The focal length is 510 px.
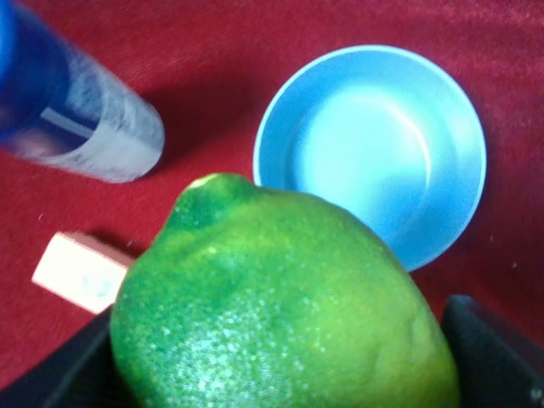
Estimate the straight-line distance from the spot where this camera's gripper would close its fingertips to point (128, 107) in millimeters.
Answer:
156

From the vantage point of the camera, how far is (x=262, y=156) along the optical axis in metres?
0.259

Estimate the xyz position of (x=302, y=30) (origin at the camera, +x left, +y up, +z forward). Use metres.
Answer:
(-0.015, 0.105, 0.308)

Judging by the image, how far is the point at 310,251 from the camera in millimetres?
85

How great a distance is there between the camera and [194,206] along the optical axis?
0.314 feet

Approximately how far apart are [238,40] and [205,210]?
0.237 m

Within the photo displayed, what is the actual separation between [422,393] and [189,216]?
0.050m

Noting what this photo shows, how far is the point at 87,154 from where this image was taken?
0.220m

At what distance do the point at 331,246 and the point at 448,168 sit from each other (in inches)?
8.35

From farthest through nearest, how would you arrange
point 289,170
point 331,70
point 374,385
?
1. point 289,170
2. point 331,70
3. point 374,385

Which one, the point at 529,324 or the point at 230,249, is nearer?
the point at 230,249

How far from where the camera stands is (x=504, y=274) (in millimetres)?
303

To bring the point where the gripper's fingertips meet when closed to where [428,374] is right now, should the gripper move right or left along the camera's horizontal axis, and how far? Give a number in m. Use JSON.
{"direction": "right", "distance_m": 0.022}

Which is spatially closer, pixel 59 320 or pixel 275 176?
pixel 275 176

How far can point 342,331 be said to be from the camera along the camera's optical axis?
8.0 centimetres

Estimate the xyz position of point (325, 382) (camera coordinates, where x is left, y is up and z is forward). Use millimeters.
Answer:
(-7, -27, 79)

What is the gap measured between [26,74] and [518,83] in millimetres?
264

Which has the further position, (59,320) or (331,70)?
(59,320)

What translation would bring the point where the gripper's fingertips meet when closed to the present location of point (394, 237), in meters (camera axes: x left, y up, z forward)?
(-0.064, 0.013, 0.171)

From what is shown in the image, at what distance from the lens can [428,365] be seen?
0.285 ft

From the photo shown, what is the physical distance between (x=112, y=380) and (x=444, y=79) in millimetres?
216

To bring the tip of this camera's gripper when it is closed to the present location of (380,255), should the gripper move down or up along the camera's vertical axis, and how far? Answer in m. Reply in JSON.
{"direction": "up", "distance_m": 0.022}

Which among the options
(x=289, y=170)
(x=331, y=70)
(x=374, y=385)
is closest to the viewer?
(x=374, y=385)

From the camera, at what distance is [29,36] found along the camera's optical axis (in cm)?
16.2

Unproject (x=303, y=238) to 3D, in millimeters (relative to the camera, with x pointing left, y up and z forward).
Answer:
(-4, -5, 86)

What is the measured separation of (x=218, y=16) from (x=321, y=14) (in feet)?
0.203

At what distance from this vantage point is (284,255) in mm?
84
